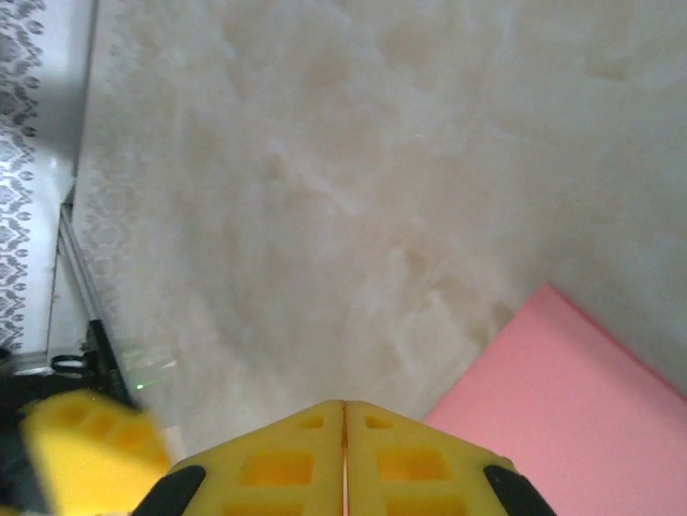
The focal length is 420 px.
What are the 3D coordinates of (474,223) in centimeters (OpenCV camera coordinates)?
(4.1, -1.2, 13.1)

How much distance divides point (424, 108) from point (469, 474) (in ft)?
0.39

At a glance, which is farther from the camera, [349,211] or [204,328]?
[204,328]

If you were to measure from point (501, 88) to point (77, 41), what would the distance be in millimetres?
533

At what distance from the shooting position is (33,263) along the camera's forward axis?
1.968 ft

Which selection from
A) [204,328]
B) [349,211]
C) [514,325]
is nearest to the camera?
[514,325]

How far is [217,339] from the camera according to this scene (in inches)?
10.16

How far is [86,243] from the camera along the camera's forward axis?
483 millimetres

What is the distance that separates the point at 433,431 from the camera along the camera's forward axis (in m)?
0.07

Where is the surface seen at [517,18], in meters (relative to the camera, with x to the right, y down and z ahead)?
(0.050, -0.069, 0.119)

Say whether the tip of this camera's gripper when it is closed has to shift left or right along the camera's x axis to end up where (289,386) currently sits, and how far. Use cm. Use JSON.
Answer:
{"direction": "left", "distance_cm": 2.7}

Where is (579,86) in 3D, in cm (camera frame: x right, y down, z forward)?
(6.1, -4.6, 10.9)

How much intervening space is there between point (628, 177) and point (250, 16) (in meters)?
0.20

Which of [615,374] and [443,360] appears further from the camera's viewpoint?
[443,360]

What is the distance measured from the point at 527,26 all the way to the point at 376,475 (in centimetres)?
12.2

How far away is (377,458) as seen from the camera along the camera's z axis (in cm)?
6.7

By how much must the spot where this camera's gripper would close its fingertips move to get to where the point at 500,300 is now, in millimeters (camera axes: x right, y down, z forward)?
(46, -24, 33)

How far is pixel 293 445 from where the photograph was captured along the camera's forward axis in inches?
2.78

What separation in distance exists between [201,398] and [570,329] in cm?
23.7

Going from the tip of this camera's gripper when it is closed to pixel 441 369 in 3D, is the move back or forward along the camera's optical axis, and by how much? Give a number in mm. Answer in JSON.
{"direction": "forward", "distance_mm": 48}

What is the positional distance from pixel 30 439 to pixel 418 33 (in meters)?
0.20

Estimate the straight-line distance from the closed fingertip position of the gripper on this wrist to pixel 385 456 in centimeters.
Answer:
2.4

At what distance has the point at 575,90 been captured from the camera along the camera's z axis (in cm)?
10.9

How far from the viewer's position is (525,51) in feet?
0.39

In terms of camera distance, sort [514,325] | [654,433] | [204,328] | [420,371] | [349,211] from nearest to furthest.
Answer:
[654,433], [514,325], [420,371], [349,211], [204,328]

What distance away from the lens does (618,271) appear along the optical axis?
10.3cm

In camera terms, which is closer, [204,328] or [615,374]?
[615,374]
